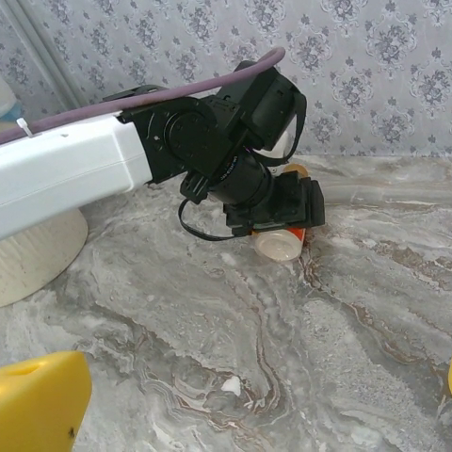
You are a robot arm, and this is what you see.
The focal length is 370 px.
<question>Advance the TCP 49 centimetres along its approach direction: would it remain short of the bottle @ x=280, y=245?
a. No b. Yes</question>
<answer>a</answer>
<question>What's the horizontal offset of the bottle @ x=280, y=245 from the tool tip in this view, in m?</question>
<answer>right: 0.018 metres</answer>
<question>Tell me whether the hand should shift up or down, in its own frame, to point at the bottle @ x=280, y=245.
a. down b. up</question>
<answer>a</answer>
